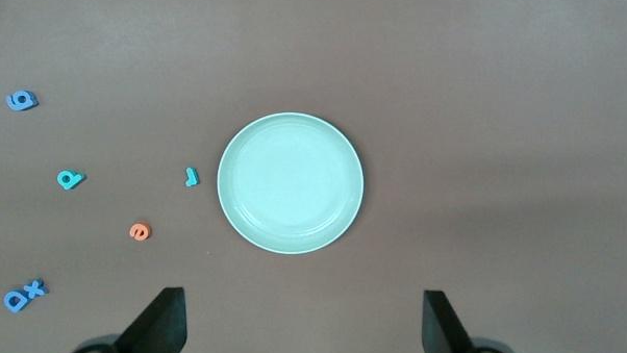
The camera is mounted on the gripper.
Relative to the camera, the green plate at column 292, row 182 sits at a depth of 57.0 cm.
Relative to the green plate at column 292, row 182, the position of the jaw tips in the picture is lower.
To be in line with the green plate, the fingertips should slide 4.6 cm to the left.
